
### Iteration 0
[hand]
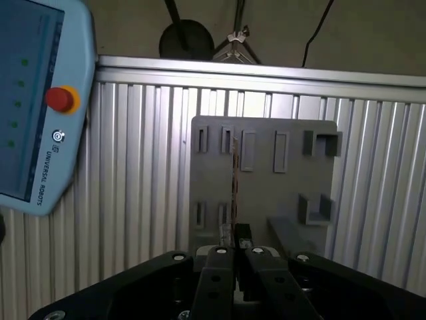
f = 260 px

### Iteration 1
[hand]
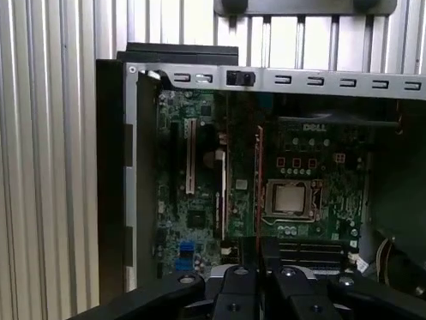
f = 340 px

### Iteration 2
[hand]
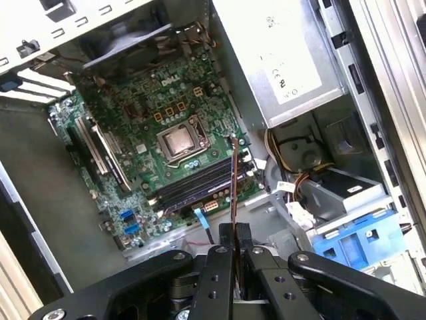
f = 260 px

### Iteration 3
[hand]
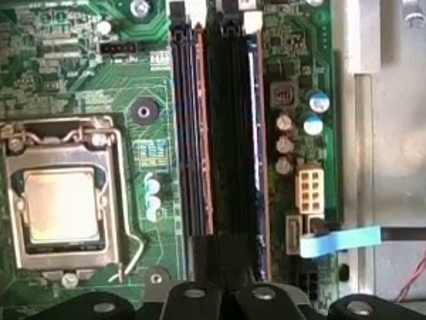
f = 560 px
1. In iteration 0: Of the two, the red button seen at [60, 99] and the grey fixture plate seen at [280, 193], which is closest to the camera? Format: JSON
{"estimate": "red button"}
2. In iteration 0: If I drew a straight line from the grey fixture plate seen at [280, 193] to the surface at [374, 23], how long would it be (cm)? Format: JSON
{"estimate_cm": 115.0}
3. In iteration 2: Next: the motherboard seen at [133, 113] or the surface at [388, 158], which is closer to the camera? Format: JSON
{"estimate": "surface at [388, 158]"}
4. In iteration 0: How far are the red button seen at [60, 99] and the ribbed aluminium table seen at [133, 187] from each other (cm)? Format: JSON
{"estimate_cm": 15.2}
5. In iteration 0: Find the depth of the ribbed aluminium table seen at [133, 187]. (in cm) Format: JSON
{"estimate_cm": 39.4}
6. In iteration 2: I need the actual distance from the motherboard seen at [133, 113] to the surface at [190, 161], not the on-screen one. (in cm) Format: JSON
{"estimate_cm": 10.8}
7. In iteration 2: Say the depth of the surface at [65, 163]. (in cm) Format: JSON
{"estimate_cm": 37.0}
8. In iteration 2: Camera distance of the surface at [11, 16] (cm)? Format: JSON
{"estimate_cm": 37.2}
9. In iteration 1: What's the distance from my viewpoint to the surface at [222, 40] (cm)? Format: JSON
{"estimate_cm": 39.2}
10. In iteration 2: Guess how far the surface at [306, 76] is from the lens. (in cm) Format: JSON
{"estimate_cm": 23.7}
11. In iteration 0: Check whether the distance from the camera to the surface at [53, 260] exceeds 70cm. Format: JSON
{"estimate": false}
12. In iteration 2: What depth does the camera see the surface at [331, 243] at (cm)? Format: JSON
{"estimate_cm": 24.4}
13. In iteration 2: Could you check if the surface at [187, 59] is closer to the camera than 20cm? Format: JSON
{"estimate": false}
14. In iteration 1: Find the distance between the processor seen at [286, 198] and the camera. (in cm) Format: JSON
{"estimate_cm": 39.2}
